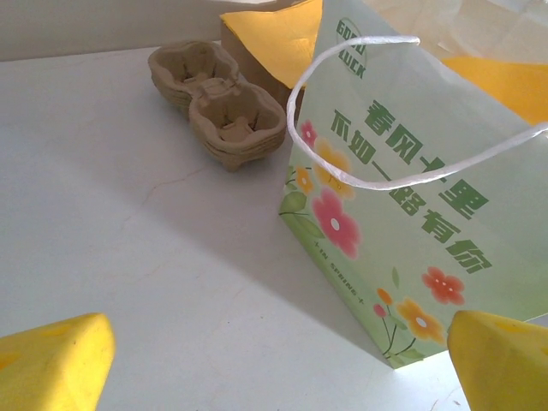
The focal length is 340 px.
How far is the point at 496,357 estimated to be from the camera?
0.075 m

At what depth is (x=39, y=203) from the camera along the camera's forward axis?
375 mm

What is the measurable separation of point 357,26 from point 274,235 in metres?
0.249

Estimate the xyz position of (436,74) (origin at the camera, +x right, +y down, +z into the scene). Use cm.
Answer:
(7.8, -6.3, 16.2)

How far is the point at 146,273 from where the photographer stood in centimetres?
34.8

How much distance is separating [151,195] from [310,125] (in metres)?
0.223

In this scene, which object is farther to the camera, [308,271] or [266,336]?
[308,271]

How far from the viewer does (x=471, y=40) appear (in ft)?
0.817

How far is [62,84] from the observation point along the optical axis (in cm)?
48.7

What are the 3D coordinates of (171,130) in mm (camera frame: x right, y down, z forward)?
(-142, -103, 464)

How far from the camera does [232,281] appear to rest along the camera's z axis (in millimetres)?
356

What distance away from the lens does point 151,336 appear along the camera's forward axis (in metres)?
0.315

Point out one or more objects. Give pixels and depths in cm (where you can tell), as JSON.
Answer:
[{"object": "string handles", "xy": [372, 40]}, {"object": "white paper bag", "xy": [402, 240], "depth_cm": 23.3}, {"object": "table", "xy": [128, 257], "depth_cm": 35.4}]

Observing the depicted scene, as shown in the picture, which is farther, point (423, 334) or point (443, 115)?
point (423, 334)

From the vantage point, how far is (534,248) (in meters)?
0.157

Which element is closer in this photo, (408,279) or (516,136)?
(516,136)

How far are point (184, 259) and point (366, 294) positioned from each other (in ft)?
0.626
